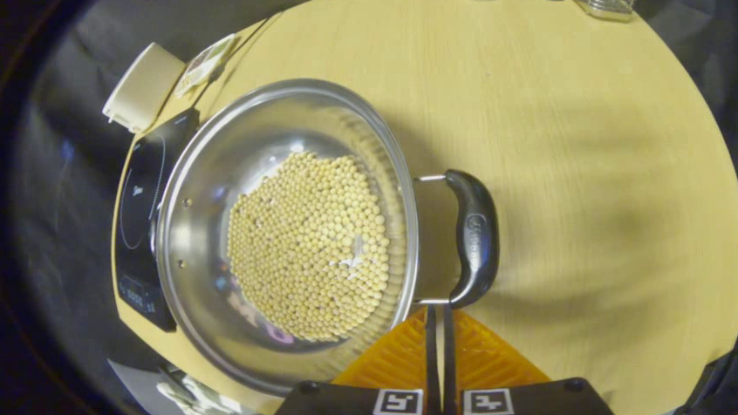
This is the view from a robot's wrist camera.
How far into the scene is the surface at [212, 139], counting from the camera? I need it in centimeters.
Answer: 24.2 centimeters.
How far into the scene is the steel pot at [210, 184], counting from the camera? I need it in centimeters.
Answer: 27.3 centimeters.
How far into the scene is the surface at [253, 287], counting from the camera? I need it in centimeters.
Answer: 26.3 centimeters.
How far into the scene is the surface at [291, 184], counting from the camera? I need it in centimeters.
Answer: 26.5 centimeters.
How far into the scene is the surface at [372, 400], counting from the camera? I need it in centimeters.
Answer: 6.4 centimeters.
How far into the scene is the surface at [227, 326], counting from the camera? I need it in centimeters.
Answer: 24.1 centimeters.
